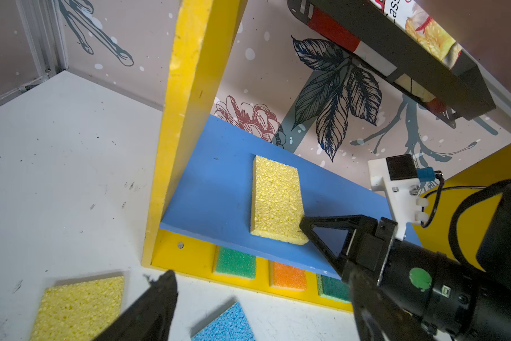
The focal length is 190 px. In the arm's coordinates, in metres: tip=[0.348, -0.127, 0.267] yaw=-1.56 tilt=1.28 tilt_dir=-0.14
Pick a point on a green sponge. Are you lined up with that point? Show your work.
Green sponge: pixel (233, 263)
Spot straight below the gripper: (171, 338)
Offset right in the image ≈ 0.065 m
Offset up in the image ≈ 0.089 m
Image right, in the arm's axes = (cos(yaw), sin(yaw)) = (cos(-1.56), sin(-1.56)) = (0.011, -1.000)
Image up, in the arm's axes = (-sin(yaw), cos(yaw)) = (1.000, 0.011)
Move = offset right * image right + offset up * image up = 0.065 * (0.011, -1.000) + 0.089 * (1.000, 0.011) = (0.090, -0.064) m
Target = tip + move = (0.348, -0.127) + (0.090, -0.064) = (0.438, -0.191) m
Distance to move = sqrt(0.090^2 + (-0.064)^2) = 0.110 m
Lined up (within 0.02 m)? 0.110 >= 0.02, so no
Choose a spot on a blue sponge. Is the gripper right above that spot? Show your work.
Blue sponge: pixel (229, 329)
Spot straight below the gripper: (171, 338)
Offset right in the image ≈ 0.074 m
Offset up in the image ≈ 0.011 m
Image right, in the arm's axes = (cos(yaw), sin(yaw)) = (cos(-1.56), sin(-1.56)) = (0.011, -1.000)
Image up, in the arm's axes = (-sin(yaw), cos(yaw)) = (1.000, 0.011)
Move = offset right * image right + offset up * image up = 0.074 * (0.011, -1.000) + 0.011 * (1.000, 0.011) = (0.012, -0.074) m
Target = tip + move = (0.348, -0.127) + (0.012, -0.074) = (0.360, -0.201) m
Distance to move = sqrt(0.012^2 + (-0.074)^2) = 0.075 m
Lined up (within 0.02 m)? 0.075 >= 0.02, so no
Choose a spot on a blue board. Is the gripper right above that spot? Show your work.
Blue board: pixel (209, 211)
Spot straight below the gripper: (171, 338)
Offset right in the image ≈ -0.011 m (as if seen from straight overhead; perspective puts the point's pixel right of the landing spot)
Offset up in the image ≈ 0.097 m
Image right, in the arm's axes = (cos(yaw), sin(yaw)) = (cos(-1.56), sin(-1.56)) = (0.011, -1.000)
Image up, in the arm's axes = (-sin(yaw), cos(yaw)) = (1.000, 0.011)
Move = offset right * image right + offset up * image up = -0.011 * (0.011, -1.000) + 0.097 * (1.000, 0.011) = (0.097, 0.012) m
Target = tip + move = (0.348, -0.127) + (0.097, 0.012) = (0.445, -0.115) m
Distance to move = sqrt(0.097^2 + 0.012^2) = 0.098 m
Lined up (within 0.02 m)? 0.098 >= 0.02, so no
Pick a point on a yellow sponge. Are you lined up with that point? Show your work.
Yellow sponge: pixel (277, 205)
Spot straight below the gripper: (171, 338)
Offset right in the image ≈ 0.074 m
Offset up in the image ≈ 0.121 m
Image right, in the arm's axes = (cos(yaw), sin(yaw)) = (cos(-1.56), sin(-1.56)) = (0.011, -1.000)
Image up, in the arm's axes = (-sin(yaw), cos(yaw)) = (1.000, 0.011)
Move = offset right * image right + offset up * image up = 0.074 * (0.011, -1.000) + 0.121 * (1.000, 0.011) = (0.122, -0.073) m
Target = tip + move = (0.348, -0.127) + (0.122, -0.073) = (0.470, -0.200) m
Distance to move = sqrt(0.122^2 + (-0.073)^2) = 0.142 m
Lined up (within 0.02 m)? 0.142 >= 0.02, so no
